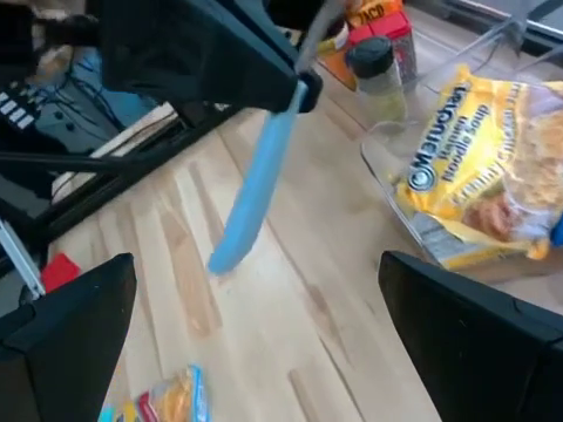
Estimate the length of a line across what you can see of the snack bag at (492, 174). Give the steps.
Physical size ≈ 12.9 cm
Opposite edges: (462, 239), (534, 85)
Size in the image = √((534 − 462)² + (239 − 85)²) = 170 px
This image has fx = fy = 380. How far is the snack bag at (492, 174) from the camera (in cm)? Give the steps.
Distance = focal length × physical size ÷ size in the image = 380 × 12.9 ÷ 170 = 28.8 cm
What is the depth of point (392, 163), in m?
0.43
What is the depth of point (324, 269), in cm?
40.0
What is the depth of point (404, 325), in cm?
10.4
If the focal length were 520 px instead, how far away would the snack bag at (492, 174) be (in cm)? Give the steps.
Distance = focal length × physical size ÷ size in the image = 520 × 12.9 ÷ 170 = 39.5 cm
